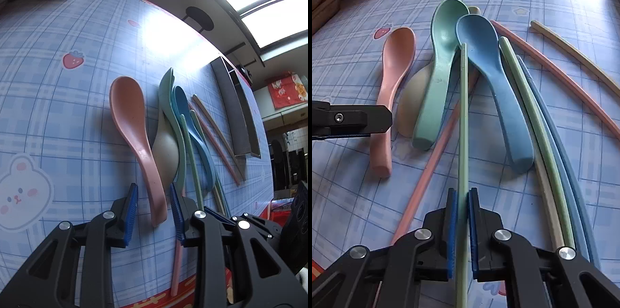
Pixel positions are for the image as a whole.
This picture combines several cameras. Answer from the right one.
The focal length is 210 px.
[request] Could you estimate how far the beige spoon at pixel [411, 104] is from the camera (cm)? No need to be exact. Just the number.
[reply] 15
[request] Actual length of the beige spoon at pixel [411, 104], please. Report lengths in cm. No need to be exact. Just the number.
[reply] 5
